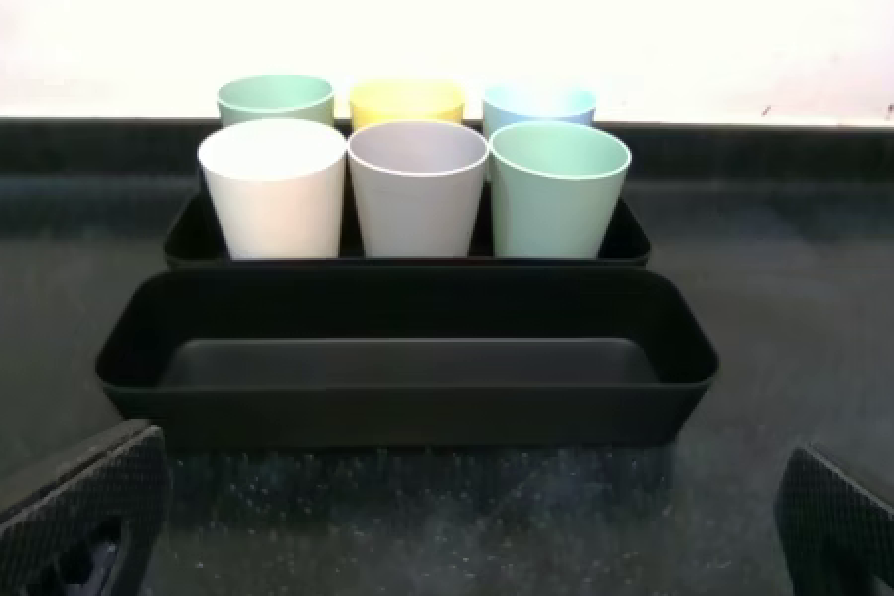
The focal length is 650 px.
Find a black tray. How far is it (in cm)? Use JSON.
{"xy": [265, 356], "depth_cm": 33.4}
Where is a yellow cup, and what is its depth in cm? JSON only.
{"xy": [384, 98], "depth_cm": 44.4}
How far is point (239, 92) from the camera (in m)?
0.432
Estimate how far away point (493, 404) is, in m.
0.265
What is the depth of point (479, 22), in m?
0.452
